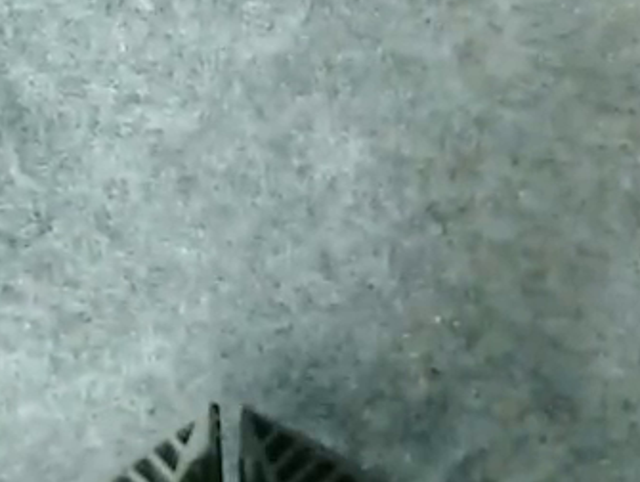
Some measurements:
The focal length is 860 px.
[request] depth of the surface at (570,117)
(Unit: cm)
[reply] Approximately 15.1 centimeters.
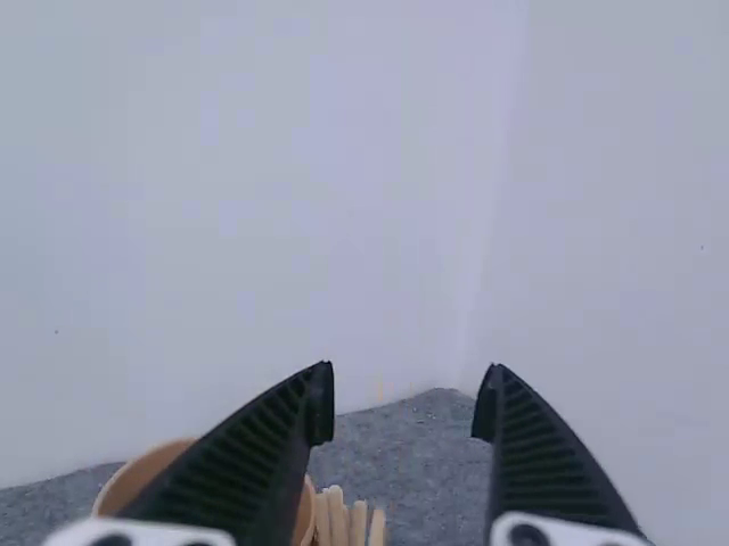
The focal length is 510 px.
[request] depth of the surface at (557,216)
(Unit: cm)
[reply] Approximately 52.1 centimeters.
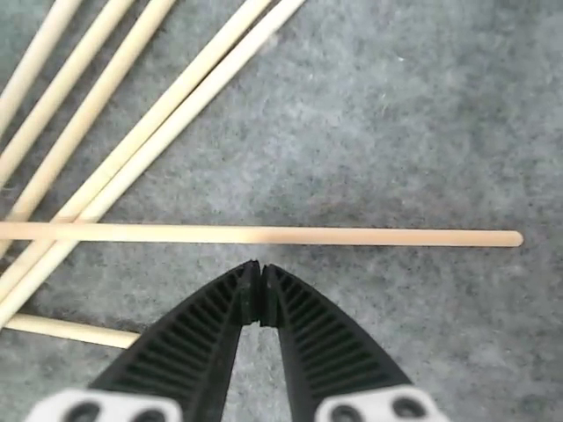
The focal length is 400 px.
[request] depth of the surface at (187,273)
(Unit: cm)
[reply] Approximately 14.2 centimeters.
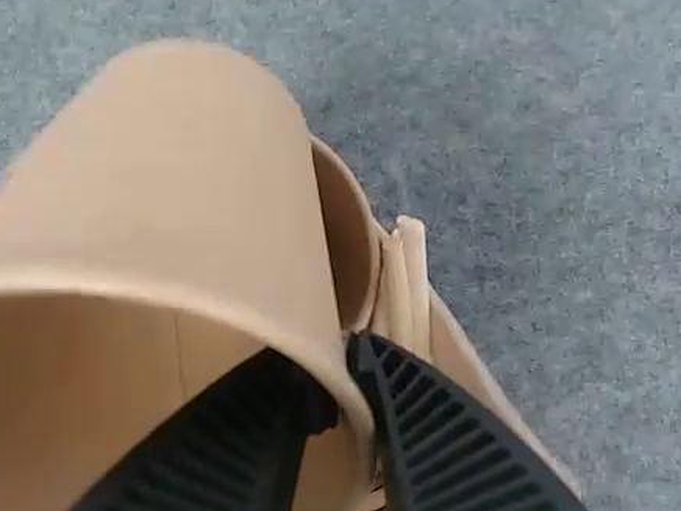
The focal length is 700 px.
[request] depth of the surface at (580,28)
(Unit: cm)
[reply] Approximately 38.6 centimeters.
